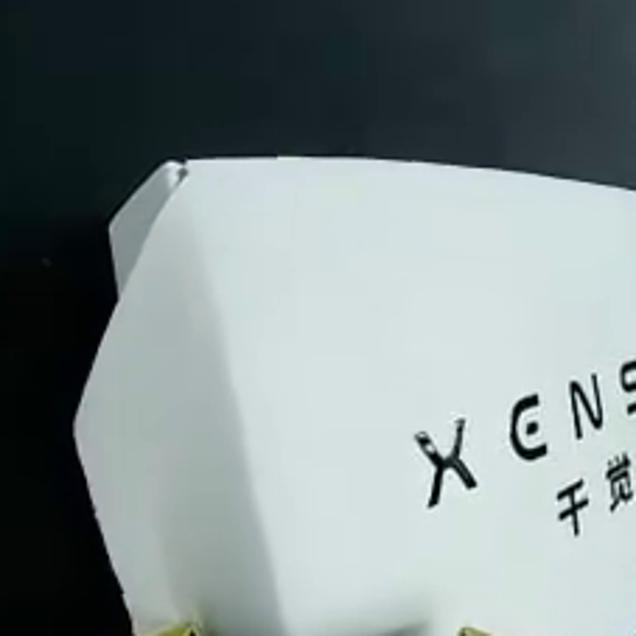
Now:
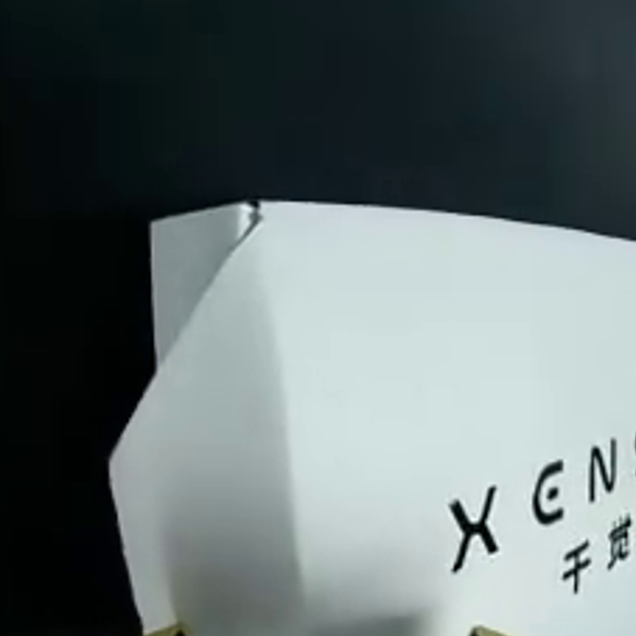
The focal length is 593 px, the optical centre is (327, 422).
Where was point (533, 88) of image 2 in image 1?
[459, 57]
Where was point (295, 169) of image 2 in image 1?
[232, 137]
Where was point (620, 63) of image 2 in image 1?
[546, 32]
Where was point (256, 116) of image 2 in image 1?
[188, 95]
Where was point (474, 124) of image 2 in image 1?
[405, 90]
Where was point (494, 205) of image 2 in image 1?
[441, 162]
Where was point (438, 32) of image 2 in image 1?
[352, 15]
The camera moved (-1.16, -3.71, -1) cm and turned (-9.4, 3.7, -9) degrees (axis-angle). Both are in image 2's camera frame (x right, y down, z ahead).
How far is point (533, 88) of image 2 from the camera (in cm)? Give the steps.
Match in image 1: (459, 57)
Lens distortion: too large to triangulate
Estimated depth ≈ 17.1 cm
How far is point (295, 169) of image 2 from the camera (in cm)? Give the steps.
Match in image 1: (232, 137)
Lens distortion: too large to triangulate
Estimated depth ≈ 13.2 cm
